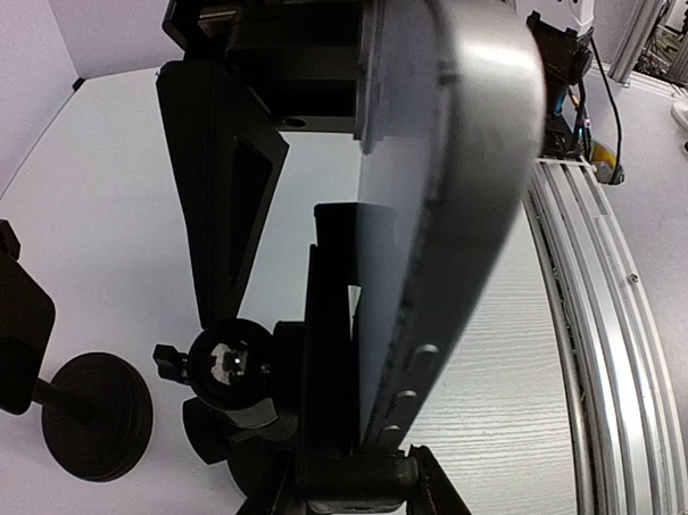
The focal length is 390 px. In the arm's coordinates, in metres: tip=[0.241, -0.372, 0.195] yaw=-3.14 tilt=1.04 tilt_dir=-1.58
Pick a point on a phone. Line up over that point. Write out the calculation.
Phone: at (440, 256)
Going straight down, the gripper lands at: (351, 466)
Offset right in the image ≈ 0.008 m
Offset up in the image ≈ 0.015 m
Image right, in the arm's axes = (cos(yaw), sin(yaw)) = (cos(-3.14), sin(-3.14)) = (-1.000, -0.002)
Image up, in the arm's axes = (-sin(yaw), cos(yaw)) = (0.002, -1.000)
Move = offset right · image right + offset up · image up = 0.008 · (-1.000, -0.002) + 0.015 · (0.002, -1.000) = (-0.008, -0.015) m
Goal = tip + move = (0.241, -0.372) + (-0.008, -0.015) = (0.233, -0.387) m
Distance to move = √((-0.008)² + (-0.015)²) = 0.017 m
Lined up to begin with (within 0.02 m)? 0.017 < 0.02, so yes
